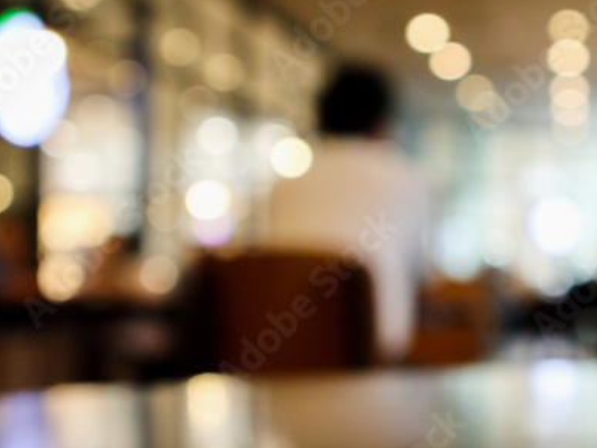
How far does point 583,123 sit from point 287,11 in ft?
21.9

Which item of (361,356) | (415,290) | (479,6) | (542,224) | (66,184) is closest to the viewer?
(361,356)

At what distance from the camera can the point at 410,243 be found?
2.89m

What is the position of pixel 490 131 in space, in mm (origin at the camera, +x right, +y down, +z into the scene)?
(3128, -1514, 13920)

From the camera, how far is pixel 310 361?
1.90 meters

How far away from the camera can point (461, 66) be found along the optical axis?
10.7 m

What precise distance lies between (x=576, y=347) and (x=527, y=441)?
24.4ft

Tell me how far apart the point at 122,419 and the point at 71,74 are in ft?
16.2

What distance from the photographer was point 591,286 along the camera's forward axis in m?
5.93

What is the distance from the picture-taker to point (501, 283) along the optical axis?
469cm

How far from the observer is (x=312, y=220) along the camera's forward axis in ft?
9.74

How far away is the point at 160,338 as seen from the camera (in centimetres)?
378

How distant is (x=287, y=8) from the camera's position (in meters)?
8.67

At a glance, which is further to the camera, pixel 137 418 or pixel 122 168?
pixel 122 168

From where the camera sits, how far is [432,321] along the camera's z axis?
3789 mm

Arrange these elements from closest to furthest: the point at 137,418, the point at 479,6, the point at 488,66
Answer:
the point at 137,418, the point at 479,6, the point at 488,66

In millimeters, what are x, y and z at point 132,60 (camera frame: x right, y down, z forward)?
(-1142, -1150, 6607)

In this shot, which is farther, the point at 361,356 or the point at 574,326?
the point at 574,326

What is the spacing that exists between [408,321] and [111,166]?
4268 millimetres

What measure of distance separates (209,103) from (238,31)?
899 millimetres

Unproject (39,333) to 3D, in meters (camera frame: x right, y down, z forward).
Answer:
(-0.87, 0.38, 3.13)

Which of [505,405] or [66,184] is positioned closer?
[505,405]

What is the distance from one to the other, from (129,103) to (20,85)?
2092 mm
